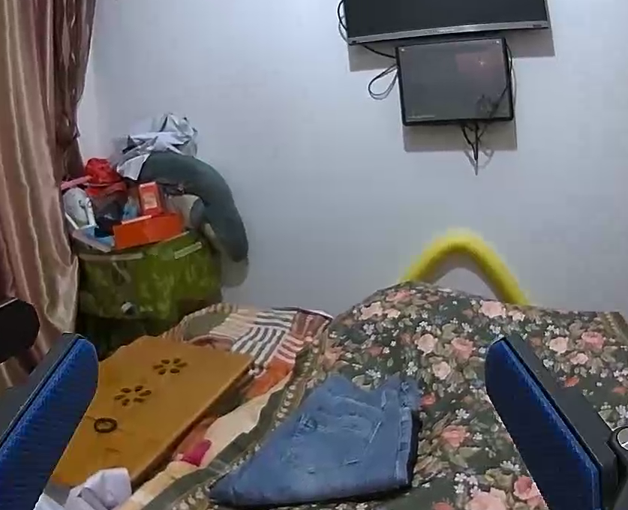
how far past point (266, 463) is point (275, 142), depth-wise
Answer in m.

1.29

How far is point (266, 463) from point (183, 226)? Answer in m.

1.42

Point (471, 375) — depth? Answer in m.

0.78

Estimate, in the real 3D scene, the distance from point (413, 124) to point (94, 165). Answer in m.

1.52

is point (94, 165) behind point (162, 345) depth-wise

Yes.

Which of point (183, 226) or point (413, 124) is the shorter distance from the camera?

point (413, 124)

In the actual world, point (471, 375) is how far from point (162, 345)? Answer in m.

0.73

